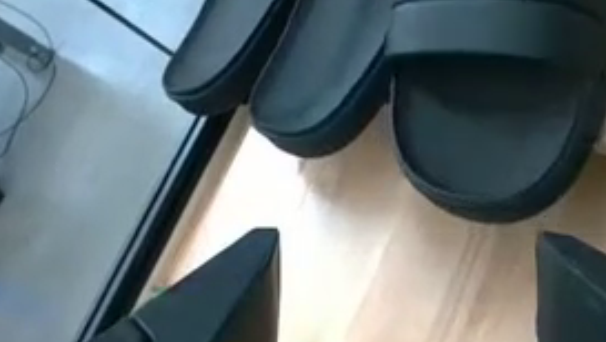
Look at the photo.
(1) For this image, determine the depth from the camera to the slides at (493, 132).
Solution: ~30.6 centimetres
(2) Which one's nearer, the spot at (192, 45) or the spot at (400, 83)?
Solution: the spot at (400, 83)
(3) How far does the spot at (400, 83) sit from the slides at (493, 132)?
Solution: ~6.7 centimetres
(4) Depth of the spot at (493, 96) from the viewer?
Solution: ~31.3 centimetres
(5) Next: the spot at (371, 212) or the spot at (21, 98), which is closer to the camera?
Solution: the spot at (371, 212)
